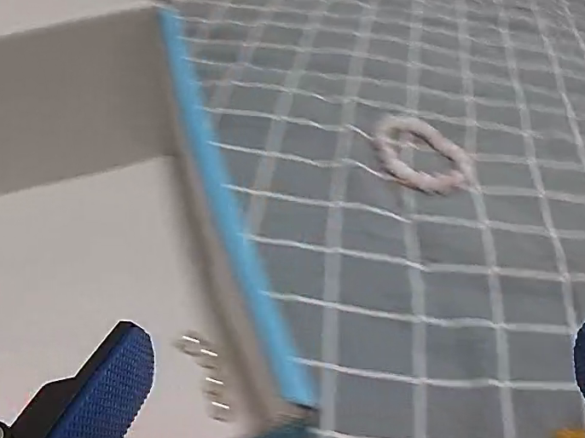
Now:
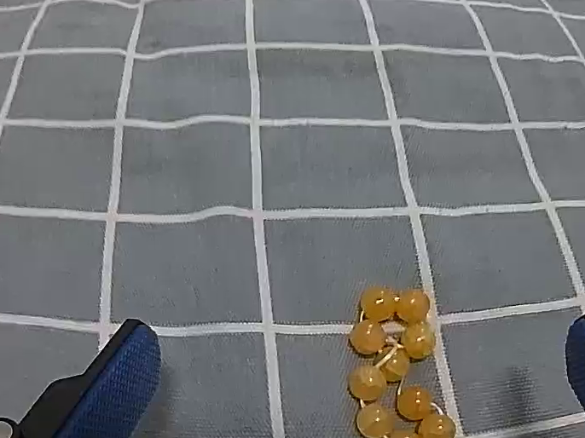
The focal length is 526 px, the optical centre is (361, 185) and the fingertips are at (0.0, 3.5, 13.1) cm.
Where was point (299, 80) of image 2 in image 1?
[521, 297]
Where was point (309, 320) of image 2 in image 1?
out of view
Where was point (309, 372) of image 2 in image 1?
out of view
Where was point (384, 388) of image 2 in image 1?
out of view
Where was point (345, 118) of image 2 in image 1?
[547, 324]
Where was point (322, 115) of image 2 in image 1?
[535, 322]
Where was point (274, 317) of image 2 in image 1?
out of view
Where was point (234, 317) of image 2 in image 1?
out of view
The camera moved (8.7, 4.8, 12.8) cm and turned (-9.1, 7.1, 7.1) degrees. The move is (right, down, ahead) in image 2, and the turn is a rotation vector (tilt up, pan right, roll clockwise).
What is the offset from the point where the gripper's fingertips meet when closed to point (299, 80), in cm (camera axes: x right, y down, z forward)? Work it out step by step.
Match in image 1: (521, 297)
Lens distortion: too large to triangulate
Depth ≈ 19.3 cm
Right of the camera = (x - centre x) · depth / focal length = (299 - 361) · 19.3 / 526 = -2.3 cm
Down from the camera = (y - centre y) · depth / focal length = (80 - 185) · 19.3 / 526 = -3.9 cm
Offset = (right, down, depth) - fingertips = (-2.3, -3.9, 19.3) - (0.0, 3.5, 13.1) = (-2.3, -7.4, 6.2) cm
Between the fingers? no
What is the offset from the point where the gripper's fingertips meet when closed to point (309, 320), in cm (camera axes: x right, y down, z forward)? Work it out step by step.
Match in image 1: out of view, so can't triangulate
Depth ≈ 14.6 cm
Right of the camera ≈ -1.5 cm
Down from the camera ≈ 3.9 cm
Offset = (right, down, depth) - fingertips = (-1.5, 3.9, 14.6) - (0.0, 3.5, 13.1) = (-1.5, 0.4, 1.5) cm
Between the fingers? maybe
